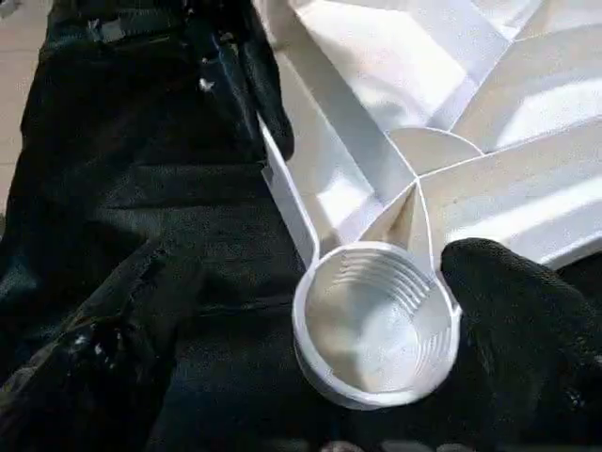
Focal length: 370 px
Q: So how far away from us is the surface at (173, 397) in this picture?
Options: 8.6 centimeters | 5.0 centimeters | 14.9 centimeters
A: 14.9 centimeters
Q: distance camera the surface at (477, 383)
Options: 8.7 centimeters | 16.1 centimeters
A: 16.1 centimeters
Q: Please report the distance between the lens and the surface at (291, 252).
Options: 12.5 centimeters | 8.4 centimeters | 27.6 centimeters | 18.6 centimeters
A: 18.6 centimeters
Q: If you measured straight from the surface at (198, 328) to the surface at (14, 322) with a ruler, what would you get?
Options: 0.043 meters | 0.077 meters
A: 0.077 meters
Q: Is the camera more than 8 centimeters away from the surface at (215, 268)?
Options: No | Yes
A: Yes
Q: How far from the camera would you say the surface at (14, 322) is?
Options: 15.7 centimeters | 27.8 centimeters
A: 15.7 centimeters
